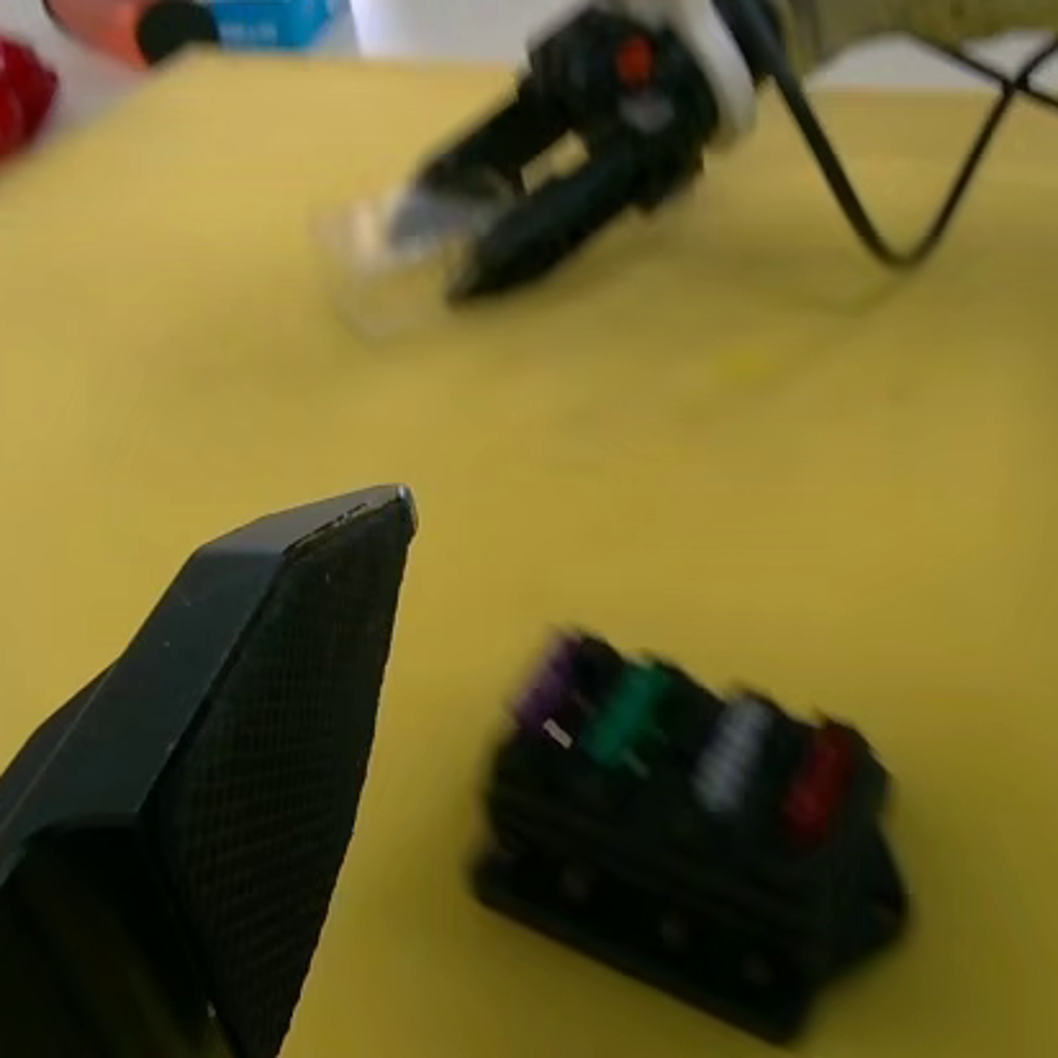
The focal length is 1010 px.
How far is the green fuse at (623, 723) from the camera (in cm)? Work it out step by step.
True size ≈ 2.1 cm
Opposite edges: (598, 764), (659, 666)
Apparent size = √((659 − 598)² + (764 − 666)²) = 115 px
Distance from the camera = focal length × true size ÷ apparent size = 1010 × 2.1 ÷ 115 = 18.4 cm
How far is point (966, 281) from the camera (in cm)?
33.5
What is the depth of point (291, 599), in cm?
7.3
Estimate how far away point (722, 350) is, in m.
0.310
